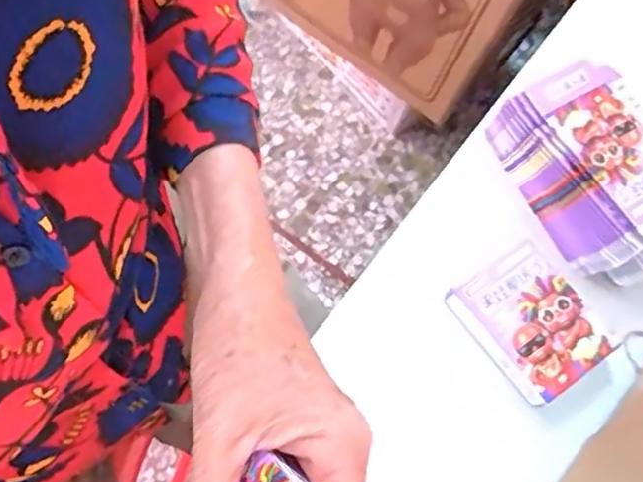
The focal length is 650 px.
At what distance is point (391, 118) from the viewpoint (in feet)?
3.996

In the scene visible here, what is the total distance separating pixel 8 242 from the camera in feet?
0.819

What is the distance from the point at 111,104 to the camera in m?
0.256

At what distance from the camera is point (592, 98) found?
47.1cm

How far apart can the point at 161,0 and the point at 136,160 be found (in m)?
0.089

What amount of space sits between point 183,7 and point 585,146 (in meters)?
0.274

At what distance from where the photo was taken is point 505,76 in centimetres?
126.9

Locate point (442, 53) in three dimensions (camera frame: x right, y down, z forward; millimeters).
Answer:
(164, -262, 950)

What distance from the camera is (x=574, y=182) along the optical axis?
0.451 meters

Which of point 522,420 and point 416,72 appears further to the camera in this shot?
point 416,72

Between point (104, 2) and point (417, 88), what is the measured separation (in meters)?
0.856

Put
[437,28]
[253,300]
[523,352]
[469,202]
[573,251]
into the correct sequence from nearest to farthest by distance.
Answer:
[253,300]
[523,352]
[573,251]
[469,202]
[437,28]

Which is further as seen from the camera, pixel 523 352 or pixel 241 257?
pixel 523 352

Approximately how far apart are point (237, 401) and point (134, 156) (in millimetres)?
120

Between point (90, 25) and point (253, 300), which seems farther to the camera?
point (253, 300)

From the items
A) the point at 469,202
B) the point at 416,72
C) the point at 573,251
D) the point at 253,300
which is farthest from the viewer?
the point at 416,72

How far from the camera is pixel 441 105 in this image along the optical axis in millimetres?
1043

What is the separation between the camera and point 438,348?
52.8 centimetres

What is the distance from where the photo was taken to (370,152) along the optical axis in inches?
48.22

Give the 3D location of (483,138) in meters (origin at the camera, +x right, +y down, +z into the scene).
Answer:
(0.118, -0.076, 0.507)

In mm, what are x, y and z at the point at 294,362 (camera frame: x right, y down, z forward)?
(-11, 47, 252)

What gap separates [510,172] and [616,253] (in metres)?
0.093

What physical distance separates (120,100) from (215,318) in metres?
0.097
